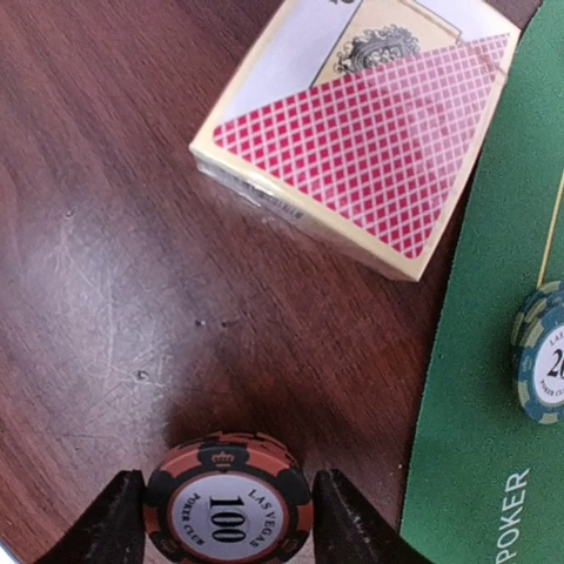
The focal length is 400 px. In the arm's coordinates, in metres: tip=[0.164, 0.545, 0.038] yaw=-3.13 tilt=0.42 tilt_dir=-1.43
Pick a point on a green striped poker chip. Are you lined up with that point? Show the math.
Green striped poker chip: at (552, 375)
Spot straight below the gripper: (229, 492)
Gap right in the image ≈ 0.102 m
Gap up in the image ≈ 0.023 m
Image right, in the arm's axes = (cos(yaw), sin(yaw)) = (cos(-3.13), sin(-3.13)) = (-1.000, -0.012)
Image up, in the arm's axes = (-sin(yaw), cos(yaw)) = (0.012, -1.000)
Move = gap right * image right + gap up * image up = 0.102 * (-1.000, -0.012) + 0.023 * (0.012, -1.000) = (-0.102, -0.024) m
Goal = tip + move = (0.164, 0.545) + (-0.102, -0.024) = (0.062, 0.521) m
Length of the move = sqrt((-0.102)^2 + (-0.024)^2) = 0.105 m
Lined up (within 0.02 m)? 0.105 >= 0.02, so no
